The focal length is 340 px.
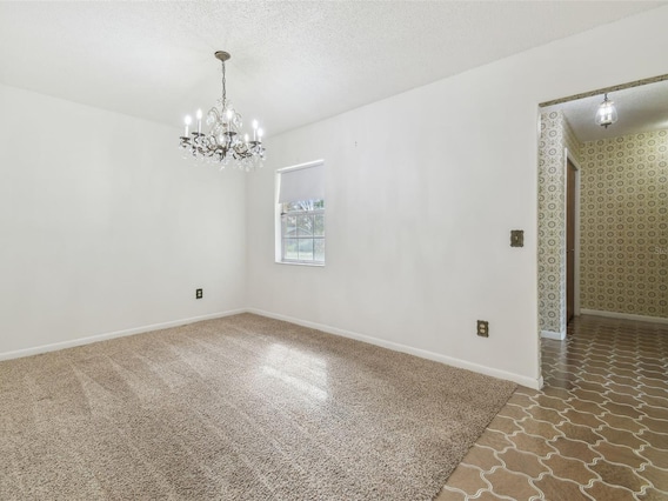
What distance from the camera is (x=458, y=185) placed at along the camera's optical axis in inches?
116

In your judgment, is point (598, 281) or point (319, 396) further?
point (598, 281)

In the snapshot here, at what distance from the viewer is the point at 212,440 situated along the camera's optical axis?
1.83 meters

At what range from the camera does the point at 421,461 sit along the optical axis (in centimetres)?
169

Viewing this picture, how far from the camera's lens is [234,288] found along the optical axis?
15.9ft

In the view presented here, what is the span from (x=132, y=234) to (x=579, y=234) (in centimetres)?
600

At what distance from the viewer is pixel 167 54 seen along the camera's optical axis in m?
2.49

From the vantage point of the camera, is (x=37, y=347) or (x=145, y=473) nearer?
(x=145, y=473)

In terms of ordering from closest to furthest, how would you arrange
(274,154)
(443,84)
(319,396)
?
(319,396), (443,84), (274,154)

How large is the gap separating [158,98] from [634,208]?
5.98m

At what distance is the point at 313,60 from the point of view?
265 centimetres

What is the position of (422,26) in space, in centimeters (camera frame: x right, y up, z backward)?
(59, 149, -228)

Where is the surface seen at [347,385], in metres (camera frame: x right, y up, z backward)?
(0.10, -1.02, -2.57)

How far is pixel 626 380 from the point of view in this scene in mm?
2703

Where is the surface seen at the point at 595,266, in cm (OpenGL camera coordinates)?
(374, -23, -502)

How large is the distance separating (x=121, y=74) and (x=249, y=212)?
2.40 meters

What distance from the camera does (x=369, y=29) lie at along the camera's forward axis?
2.30 metres

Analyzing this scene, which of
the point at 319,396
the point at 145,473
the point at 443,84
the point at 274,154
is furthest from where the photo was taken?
the point at 274,154

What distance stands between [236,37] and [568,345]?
4176mm

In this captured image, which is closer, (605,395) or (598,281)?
(605,395)

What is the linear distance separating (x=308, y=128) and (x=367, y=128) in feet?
3.01

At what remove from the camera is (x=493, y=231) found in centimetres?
277

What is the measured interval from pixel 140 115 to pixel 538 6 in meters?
3.82
